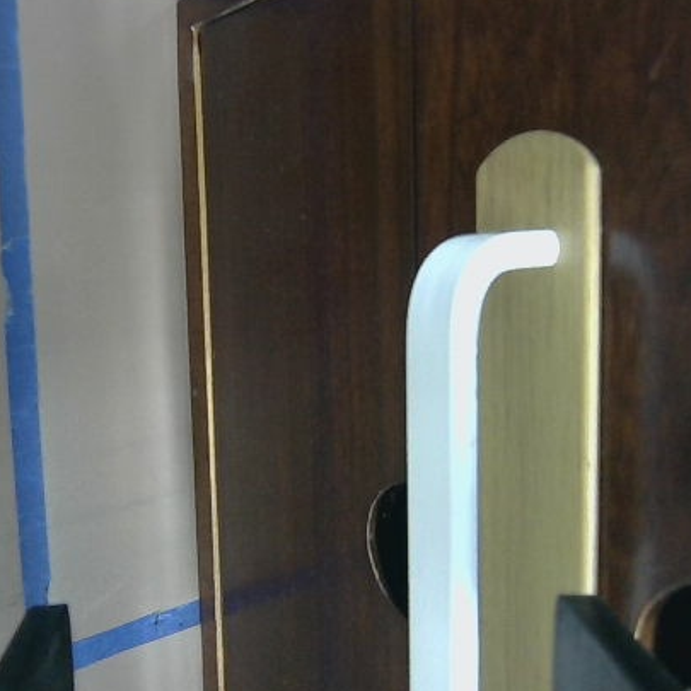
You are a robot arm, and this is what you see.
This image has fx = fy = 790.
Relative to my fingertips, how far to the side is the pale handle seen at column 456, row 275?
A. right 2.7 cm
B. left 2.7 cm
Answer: A.
